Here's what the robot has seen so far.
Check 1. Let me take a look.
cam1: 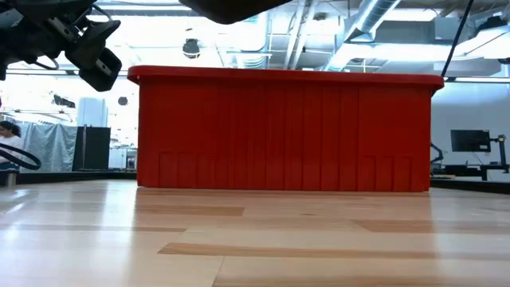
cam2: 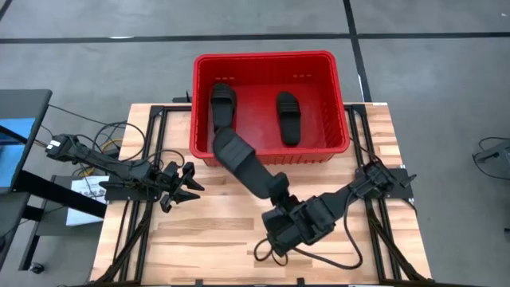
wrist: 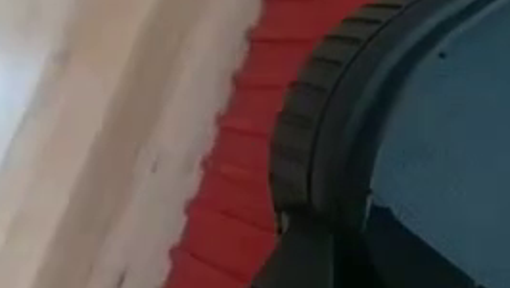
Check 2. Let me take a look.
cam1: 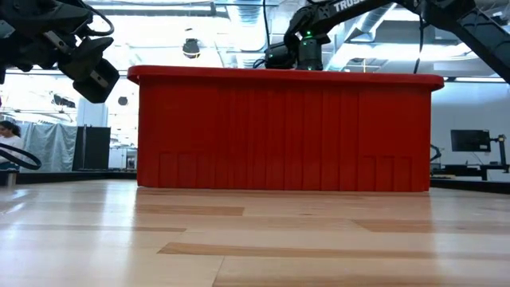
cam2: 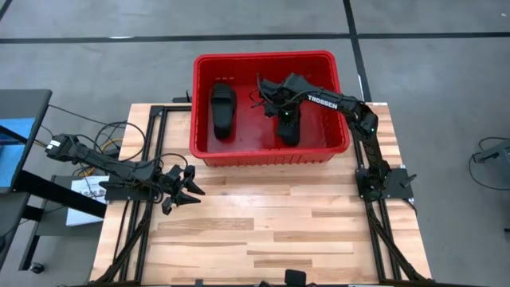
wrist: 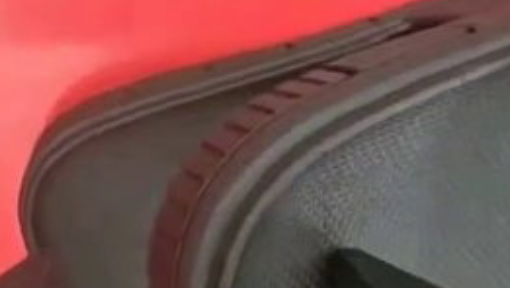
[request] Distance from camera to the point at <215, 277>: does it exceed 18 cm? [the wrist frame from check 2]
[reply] No
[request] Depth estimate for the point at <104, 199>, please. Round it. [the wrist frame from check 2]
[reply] Approximately 20 cm.
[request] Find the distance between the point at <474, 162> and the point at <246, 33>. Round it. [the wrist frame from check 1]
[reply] Straight line: 31 cm.
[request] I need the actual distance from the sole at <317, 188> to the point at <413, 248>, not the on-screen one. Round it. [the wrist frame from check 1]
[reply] I'd say 2 cm.
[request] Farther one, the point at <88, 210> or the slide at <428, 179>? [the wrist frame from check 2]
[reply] The point at <88, 210> is the farther one.
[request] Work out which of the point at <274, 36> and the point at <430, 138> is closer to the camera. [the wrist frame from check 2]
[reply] The closer one is the point at <430, 138>.
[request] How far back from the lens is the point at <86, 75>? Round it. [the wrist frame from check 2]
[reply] Approximately 20 cm.
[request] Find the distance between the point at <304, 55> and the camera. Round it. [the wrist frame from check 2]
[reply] It's about 20 cm away.
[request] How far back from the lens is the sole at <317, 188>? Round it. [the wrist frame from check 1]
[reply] 10 cm, roughly.
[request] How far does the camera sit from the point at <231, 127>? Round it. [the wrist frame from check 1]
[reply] Somewhere near 43 cm.
